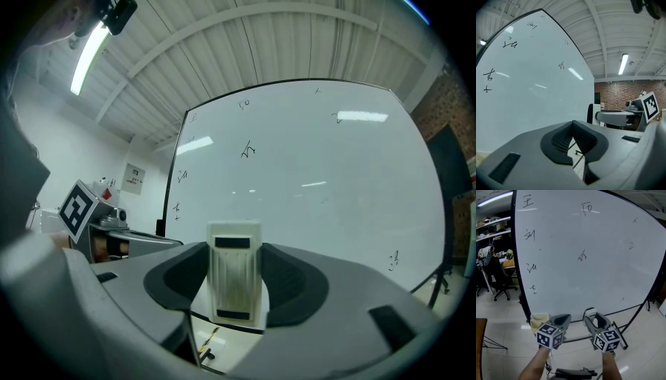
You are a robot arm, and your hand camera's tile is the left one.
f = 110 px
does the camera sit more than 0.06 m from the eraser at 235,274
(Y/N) Y.
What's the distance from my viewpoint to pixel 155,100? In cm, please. Maybe 127.5 cm.
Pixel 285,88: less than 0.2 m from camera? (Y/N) N.
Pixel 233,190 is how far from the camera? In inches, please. That's 11.8 in.
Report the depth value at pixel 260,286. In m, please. 0.082 m.
